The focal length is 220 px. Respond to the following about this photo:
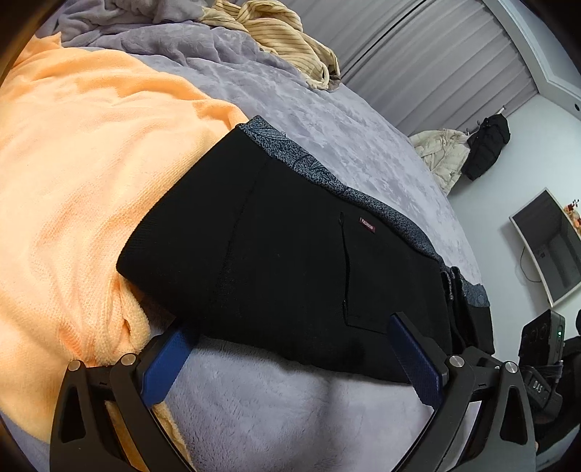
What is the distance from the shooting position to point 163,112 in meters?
0.157

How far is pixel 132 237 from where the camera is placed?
7.5 cm

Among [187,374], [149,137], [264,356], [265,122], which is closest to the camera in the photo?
[187,374]

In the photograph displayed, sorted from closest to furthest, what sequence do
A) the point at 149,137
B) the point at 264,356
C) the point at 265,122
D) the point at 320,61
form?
1. the point at 264,356
2. the point at 149,137
3. the point at 265,122
4. the point at 320,61

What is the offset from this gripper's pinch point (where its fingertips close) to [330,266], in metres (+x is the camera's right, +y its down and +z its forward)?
(0.026, -0.022, 0.017)

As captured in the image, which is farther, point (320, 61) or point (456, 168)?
point (456, 168)

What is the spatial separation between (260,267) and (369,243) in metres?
0.118

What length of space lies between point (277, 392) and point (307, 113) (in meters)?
0.402

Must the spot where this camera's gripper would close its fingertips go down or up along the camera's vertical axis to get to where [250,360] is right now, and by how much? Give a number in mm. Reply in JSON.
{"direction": "down", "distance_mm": 22}

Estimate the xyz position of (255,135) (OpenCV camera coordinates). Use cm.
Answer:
(-3.1, -9.5, 17.2)

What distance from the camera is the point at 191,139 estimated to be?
15.4 cm

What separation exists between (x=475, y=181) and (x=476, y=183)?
0.016 m

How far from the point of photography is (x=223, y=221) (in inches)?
4.40

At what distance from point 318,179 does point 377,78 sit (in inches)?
72.53

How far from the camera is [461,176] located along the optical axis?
161.8 cm

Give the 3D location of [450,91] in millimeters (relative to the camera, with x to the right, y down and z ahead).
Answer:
(1386, -1370, 1222)

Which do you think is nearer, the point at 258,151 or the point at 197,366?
the point at 197,366

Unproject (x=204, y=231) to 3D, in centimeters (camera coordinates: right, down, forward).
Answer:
(-4.1, -0.8, 10.1)

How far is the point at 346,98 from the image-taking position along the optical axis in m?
0.860

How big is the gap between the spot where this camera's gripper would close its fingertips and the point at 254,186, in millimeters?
80

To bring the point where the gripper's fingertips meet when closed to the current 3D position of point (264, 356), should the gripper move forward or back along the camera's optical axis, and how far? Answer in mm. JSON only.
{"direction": "back", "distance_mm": 24}

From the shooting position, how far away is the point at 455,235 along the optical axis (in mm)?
571

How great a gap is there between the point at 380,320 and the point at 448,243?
468mm

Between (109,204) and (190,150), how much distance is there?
0.260 ft

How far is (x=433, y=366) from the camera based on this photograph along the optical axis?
63mm

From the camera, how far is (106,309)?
0.200 ft

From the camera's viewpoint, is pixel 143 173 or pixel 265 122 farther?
pixel 265 122
